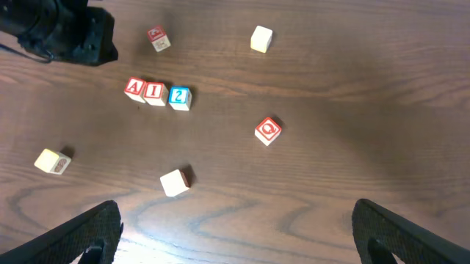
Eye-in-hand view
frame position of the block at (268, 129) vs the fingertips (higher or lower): higher
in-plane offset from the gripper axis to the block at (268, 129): 5.4 cm right, 8.1 cm down
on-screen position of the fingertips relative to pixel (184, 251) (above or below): above
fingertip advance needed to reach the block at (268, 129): 26.9 cm
